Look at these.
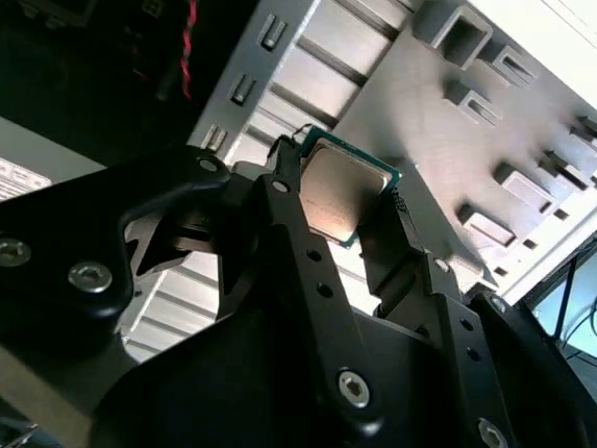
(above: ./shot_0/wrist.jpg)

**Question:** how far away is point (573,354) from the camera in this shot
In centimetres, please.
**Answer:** 172.3 cm

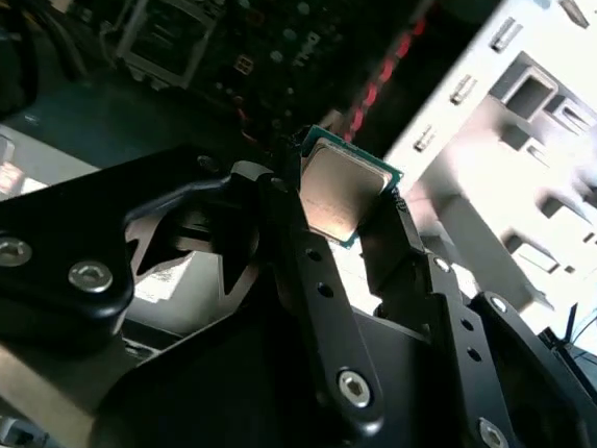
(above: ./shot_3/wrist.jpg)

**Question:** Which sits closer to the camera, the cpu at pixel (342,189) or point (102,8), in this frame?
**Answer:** The cpu at pixel (342,189)

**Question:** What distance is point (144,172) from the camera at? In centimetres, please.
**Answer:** 9.4 cm

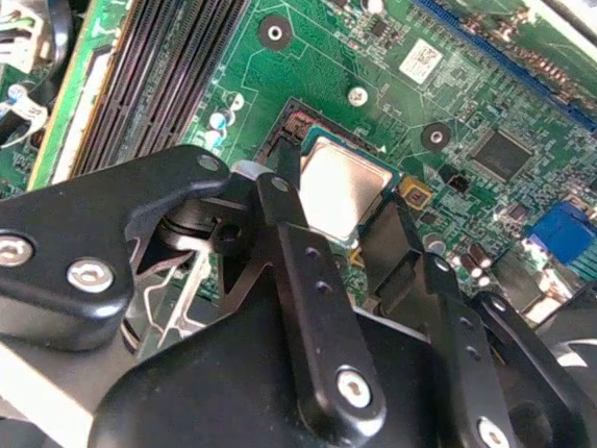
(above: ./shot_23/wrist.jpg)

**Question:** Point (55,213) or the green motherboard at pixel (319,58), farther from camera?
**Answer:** The green motherboard at pixel (319,58)

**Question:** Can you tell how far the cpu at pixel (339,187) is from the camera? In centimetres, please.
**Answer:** 14.8 cm

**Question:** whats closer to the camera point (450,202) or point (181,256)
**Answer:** Point (181,256)

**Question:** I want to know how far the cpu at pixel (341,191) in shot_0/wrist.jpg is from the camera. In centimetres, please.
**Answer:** 14.5 cm

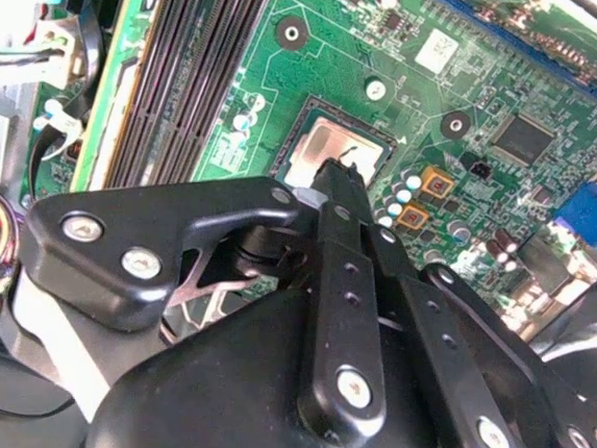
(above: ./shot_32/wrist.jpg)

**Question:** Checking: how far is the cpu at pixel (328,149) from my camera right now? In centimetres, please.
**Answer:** 16.7 cm

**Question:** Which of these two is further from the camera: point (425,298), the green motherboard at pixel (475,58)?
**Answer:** The green motherboard at pixel (475,58)

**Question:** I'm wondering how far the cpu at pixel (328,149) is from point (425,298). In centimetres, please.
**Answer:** 8.8 cm

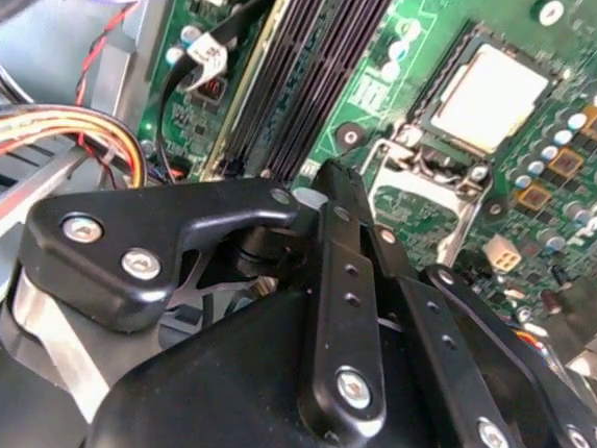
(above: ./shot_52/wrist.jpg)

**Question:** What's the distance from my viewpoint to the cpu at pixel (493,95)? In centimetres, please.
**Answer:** 15.0 cm

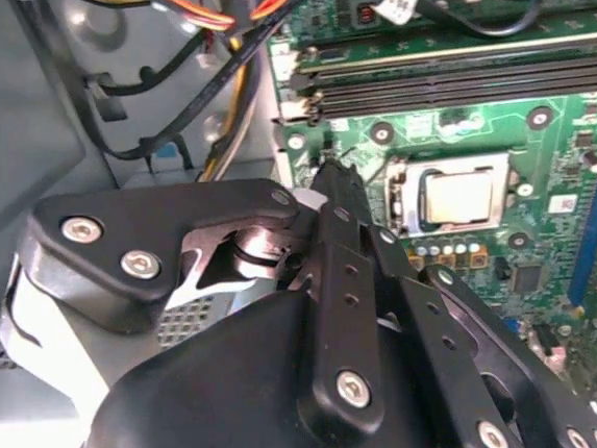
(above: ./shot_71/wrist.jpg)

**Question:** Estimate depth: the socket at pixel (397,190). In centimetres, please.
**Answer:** 21.6 cm

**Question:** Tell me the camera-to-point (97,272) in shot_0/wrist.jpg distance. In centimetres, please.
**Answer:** 6.7 cm

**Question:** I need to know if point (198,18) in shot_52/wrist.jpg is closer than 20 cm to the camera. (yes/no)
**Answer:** Yes

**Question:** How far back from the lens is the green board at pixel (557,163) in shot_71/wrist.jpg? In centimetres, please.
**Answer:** 20.5 cm

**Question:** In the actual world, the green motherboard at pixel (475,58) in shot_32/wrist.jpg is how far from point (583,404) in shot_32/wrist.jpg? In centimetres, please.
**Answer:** 12.0 cm

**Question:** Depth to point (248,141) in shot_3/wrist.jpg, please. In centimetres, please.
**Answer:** 30.5 cm

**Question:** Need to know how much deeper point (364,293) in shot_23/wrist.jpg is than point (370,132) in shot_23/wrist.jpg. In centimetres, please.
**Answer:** 4.2 cm

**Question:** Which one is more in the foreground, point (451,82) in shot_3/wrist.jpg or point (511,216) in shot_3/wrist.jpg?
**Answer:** Point (451,82) in shot_3/wrist.jpg

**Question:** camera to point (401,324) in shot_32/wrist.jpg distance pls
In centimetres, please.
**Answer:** 9.1 cm

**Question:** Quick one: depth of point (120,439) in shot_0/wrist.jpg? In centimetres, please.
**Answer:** 5.2 cm

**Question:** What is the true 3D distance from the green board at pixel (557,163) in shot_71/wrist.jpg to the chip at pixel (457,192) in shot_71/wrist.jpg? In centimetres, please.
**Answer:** 5.2 cm

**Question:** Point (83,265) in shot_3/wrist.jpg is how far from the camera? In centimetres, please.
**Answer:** 6.7 cm

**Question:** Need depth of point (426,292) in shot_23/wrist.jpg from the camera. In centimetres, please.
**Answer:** 10.8 cm

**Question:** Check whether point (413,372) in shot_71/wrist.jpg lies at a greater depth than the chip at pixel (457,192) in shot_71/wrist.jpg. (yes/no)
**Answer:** No

